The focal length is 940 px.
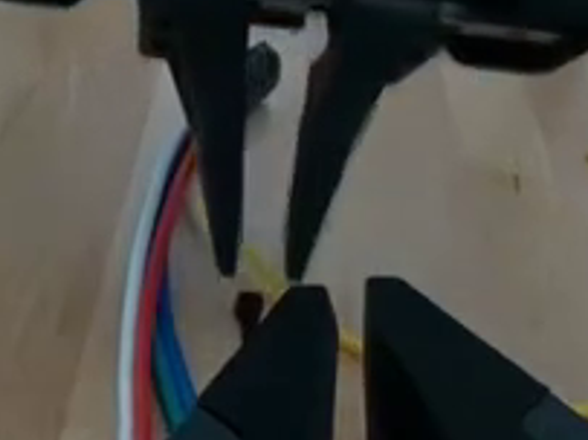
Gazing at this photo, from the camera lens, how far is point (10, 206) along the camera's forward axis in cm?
29.0

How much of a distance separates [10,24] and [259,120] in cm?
11.0

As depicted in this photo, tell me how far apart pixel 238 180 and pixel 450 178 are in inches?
5.54

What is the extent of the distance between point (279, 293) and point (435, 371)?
0.692 ft

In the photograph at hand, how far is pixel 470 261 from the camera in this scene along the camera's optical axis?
33.3cm

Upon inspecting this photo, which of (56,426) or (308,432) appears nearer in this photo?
(308,432)

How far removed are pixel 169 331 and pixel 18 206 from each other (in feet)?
0.221

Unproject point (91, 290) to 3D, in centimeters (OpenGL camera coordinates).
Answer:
(-5.9, -2.0, -27.1)

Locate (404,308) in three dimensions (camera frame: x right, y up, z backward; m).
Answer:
(0.011, -0.009, -0.099)

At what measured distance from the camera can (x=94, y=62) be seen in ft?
1.215

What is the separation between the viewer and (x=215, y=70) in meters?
0.246

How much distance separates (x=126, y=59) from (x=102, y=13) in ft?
0.126

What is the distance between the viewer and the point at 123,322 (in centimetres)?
26.3

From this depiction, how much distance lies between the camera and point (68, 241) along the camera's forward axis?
284 millimetres

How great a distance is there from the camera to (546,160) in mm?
405

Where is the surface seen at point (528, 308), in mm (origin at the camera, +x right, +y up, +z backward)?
(78, -29, -321)

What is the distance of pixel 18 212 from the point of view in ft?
0.946

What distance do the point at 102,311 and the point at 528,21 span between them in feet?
0.472

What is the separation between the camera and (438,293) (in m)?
0.315
